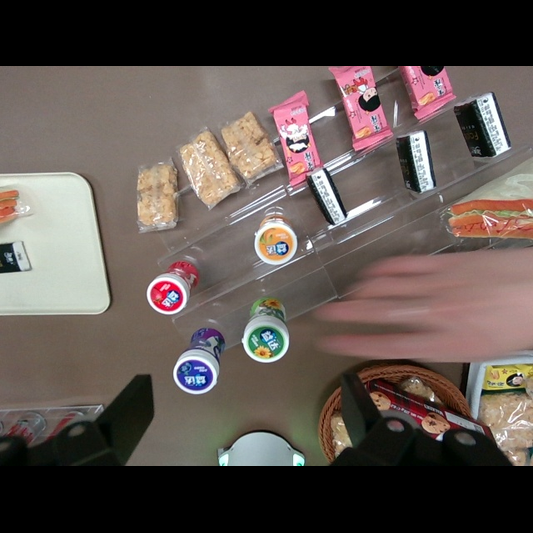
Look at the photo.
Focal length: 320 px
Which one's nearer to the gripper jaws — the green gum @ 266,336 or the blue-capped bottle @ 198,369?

The green gum.

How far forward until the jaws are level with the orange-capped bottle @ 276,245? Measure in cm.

~26.5 cm.

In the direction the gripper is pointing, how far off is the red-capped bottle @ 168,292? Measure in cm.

~27.7 cm.

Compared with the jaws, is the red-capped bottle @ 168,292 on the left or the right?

Left.

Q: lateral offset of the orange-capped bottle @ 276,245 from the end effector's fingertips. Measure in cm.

Right 1.7 cm.

